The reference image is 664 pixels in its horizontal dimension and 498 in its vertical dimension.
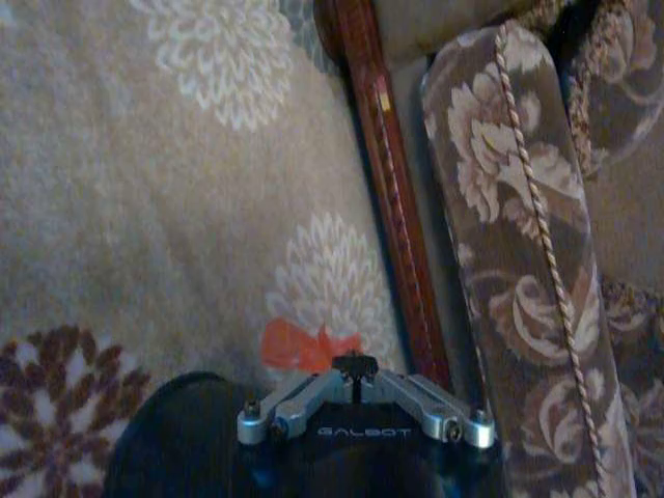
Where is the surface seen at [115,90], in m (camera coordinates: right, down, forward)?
(-0.305, -0.167, 0.463)

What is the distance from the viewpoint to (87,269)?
0.418 meters

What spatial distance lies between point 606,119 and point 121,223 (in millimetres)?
817

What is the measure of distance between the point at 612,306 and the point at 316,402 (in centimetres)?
129.4

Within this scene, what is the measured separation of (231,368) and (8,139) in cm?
36.3

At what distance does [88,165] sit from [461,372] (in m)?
0.779

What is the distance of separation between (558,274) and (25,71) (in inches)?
31.11

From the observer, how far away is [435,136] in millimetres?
632

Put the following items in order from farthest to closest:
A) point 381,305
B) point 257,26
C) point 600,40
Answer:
point 381,305, point 257,26, point 600,40

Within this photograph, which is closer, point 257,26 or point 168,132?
point 168,132

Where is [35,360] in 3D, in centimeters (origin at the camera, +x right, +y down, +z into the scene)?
(-33.6, 9.0, 37.4)

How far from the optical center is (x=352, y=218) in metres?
0.866

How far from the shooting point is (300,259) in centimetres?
71.6

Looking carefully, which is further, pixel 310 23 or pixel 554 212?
pixel 310 23

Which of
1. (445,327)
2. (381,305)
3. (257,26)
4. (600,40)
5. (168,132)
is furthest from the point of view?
(381,305)

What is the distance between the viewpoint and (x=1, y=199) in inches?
14.24

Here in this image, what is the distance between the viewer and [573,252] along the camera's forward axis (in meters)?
0.588

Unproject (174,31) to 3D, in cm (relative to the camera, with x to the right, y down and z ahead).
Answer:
(-26.2, -26.7, 54.3)

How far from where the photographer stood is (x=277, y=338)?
64.9cm

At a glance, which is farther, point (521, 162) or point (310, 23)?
point (310, 23)

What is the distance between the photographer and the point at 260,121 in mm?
670

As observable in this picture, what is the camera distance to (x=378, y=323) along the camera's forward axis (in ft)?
2.970

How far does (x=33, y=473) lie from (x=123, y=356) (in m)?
0.121
